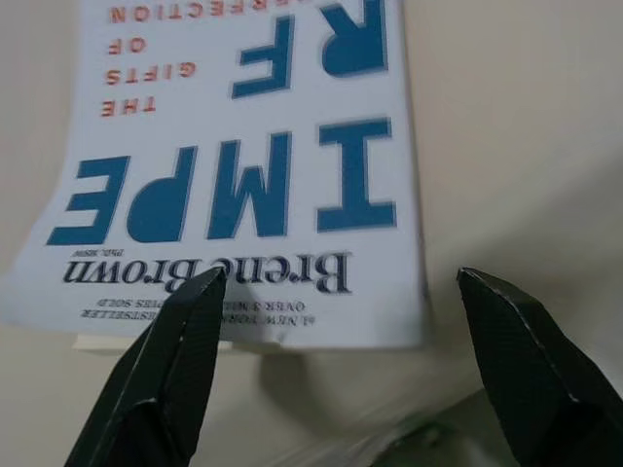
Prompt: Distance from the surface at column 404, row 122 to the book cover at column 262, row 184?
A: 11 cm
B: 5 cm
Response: B

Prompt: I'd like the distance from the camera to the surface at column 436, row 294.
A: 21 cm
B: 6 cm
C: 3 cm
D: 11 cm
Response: D

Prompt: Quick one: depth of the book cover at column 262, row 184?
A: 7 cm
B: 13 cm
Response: B

